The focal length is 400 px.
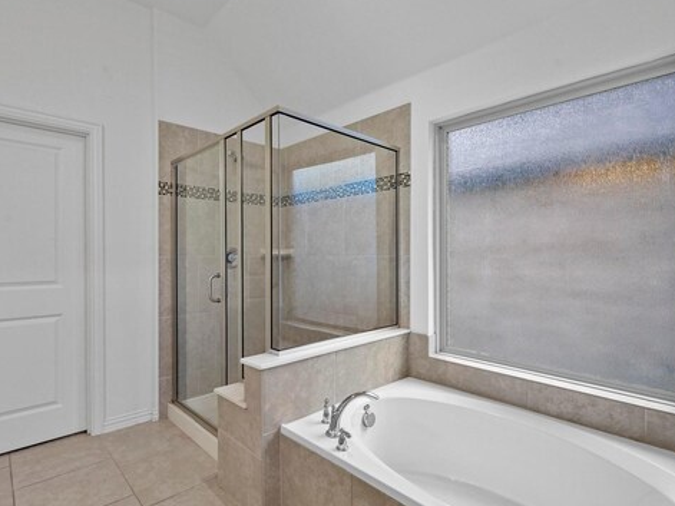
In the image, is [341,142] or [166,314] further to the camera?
[166,314]

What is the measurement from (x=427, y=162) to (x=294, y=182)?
82 centimetres

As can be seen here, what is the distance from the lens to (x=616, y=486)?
142 centimetres

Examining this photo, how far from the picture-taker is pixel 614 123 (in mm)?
1774

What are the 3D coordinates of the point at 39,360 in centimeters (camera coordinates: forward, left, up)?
(238, 182, -66)

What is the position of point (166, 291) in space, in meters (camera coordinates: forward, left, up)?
(2.80, 1.22, -0.28)

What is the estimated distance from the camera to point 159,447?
2345 millimetres

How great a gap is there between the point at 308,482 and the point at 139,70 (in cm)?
277

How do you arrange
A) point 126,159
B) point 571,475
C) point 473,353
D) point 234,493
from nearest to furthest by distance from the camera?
1. point 571,475
2. point 234,493
3. point 473,353
4. point 126,159

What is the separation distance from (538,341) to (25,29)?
3.32 m

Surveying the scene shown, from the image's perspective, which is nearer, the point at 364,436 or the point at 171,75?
the point at 364,436

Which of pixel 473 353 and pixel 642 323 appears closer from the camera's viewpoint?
pixel 642 323

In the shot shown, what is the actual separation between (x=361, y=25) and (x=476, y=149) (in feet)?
3.27

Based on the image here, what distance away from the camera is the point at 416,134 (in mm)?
2395

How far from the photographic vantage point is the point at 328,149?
7.27 feet

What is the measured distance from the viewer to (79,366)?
2521 mm

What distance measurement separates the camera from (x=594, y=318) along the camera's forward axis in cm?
180

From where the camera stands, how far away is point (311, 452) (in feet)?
5.14

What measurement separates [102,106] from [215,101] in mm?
812

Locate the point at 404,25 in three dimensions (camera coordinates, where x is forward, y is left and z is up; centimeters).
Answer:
(222, -37, 125)

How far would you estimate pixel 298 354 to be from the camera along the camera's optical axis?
1844 mm

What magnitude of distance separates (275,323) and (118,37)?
89.1 inches

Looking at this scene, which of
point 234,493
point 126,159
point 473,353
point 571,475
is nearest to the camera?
point 571,475
